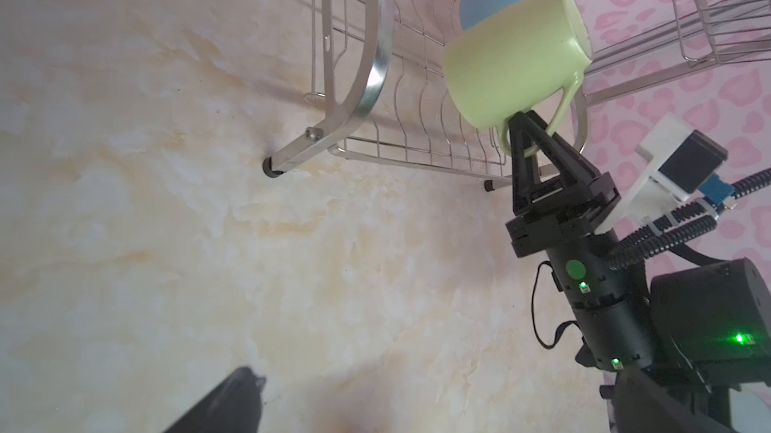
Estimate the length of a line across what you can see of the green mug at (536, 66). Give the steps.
Actual size ≈ 11.4 cm
Edge pixels: (453, 102), (590, 44)
Size in pixels = sqrt((590 - 453)^2 + (102 - 44)^2) = 149 px
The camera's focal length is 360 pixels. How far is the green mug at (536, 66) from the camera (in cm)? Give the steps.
Depth = focal length * actual size / size in pixels = 360 * 11.4 / 149 = 27.5 cm
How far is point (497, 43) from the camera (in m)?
0.288
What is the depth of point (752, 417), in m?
0.268
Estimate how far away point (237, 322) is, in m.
0.258
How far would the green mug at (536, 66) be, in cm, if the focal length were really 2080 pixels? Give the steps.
Depth = focal length * actual size / size in pixels = 2080 * 11.4 / 149 = 159.1 cm
